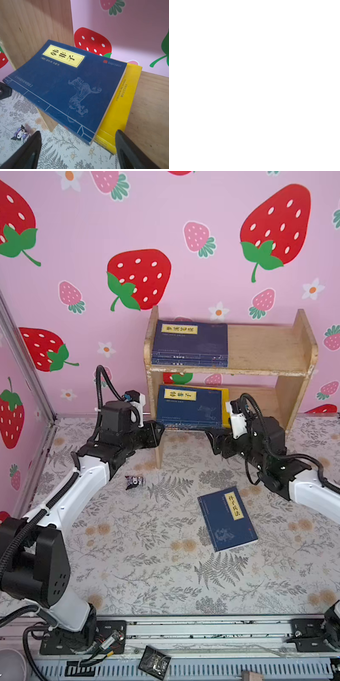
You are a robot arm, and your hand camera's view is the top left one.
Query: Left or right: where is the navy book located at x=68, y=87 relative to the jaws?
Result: Left
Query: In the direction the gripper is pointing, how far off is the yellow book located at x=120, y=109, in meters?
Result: 0.031 meters
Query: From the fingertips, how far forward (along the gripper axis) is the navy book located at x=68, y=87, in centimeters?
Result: 5.7 centimeters
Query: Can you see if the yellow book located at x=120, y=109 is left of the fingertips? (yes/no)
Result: No
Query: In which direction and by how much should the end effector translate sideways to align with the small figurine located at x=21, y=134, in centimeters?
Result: Left by 20.2 centimeters
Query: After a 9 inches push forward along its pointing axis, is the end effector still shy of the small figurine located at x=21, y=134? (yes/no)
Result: No
